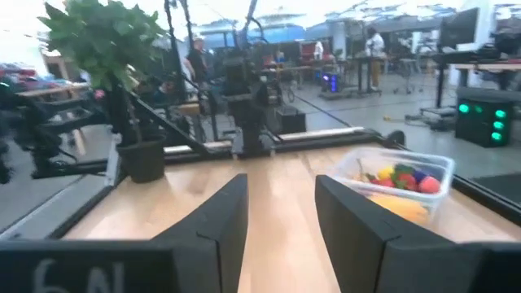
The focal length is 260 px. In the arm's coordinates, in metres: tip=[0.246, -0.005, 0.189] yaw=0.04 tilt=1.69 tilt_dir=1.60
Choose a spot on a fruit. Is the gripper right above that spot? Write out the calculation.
Fruit: pixel (429, 184)
Spot straight below the gripper: below the picture
Error right in the picture: about 0.252 m
Error up in the picture: about 0.299 m
Picture right, in the arm's axes = (cos(yaw), sin(yaw)) = (cos(0.04), sin(0.04)) = (0.999, 0.040)
Picture up, in the arm's axes = (-sin(yaw), cos(yaw)) = (-0.040, 0.999)
Move = error right * picture right + error up * picture up = 0.252 * (0.999, 0.040) + 0.299 * (-0.040, 0.999) = (0.240, 0.309) m
Goal = tip + move = (0.246, -0.005) + (0.240, 0.309) = (0.486, 0.304) m
Length of the move = sqrt(0.240^2 + 0.309^2) = 0.391 m
Lined up (within 0.02 m)? 0.391 >= 0.02, so no
